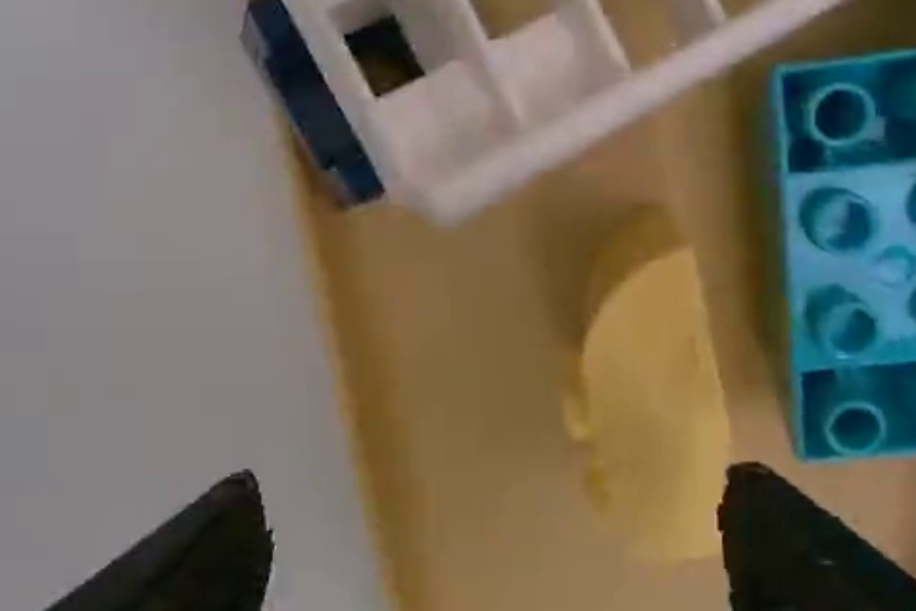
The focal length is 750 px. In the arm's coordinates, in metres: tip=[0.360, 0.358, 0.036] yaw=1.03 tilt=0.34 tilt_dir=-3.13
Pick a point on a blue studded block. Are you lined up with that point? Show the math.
Blue studded block: at (893, 252)
Going straight down, the gripper lands at: (546, 365)
Gap right in the picture ≈ 0.057 m
Gap up in the picture ≈ 0.027 m
Picture right, in the arm's axes = (cos(yaw), sin(yaw)) = (cos(1.03), sin(1.03)) = (0.515, 0.857)
Picture up, in the arm's axes = (-sin(yaw), cos(yaw)) = (-0.857, 0.515)
Move = gap right × picture right + gap up × picture up = 0.057 × (0.515, 0.857) + 0.027 × (-0.857, 0.515) = (0.006, 0.063) m
Target = tip + move = (0.360, 0.358) + (0.006, 0.063) = (0.366, 0.421) m
Distance to move = √(0.006² + 0.063²) = 0.063 m
Lined up (within 0.02 m)? 0.063 ≥ 0.02, so no
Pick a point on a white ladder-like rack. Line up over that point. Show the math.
White ladder-like rack: at (561, 62)
Going straight down, the gripper lands at: (546, 365)
Gap right in the picture ≈ 0.007 m
Gap up in the picture ≈ 0.057 m
Picture right, in the arm's axes = (cos(yaw), sin(yaw)) = (cos(1.03), sin(1.03)) = (0.515, 0.857)
Picture up, in the arm's axes = (-sin(yaw), cos(yaw)) = (-0.857, 0.515)
Move = gap right × picture right + gap up × picture up = 0.007 × (0.515, 0.857) + 0.057 × (-0.857, 0.515) = (-0.045, 0.035) m
Target = tip + move = (0.360, 0.358) + (-0.045, 0.035) = (0.315, 0.393) m
Distance to move = √((-0.045)² + 0.035²) = 0.057 m
Lined up before moving (within 0.02 m)? 0.057 ≥ 0.02, so no
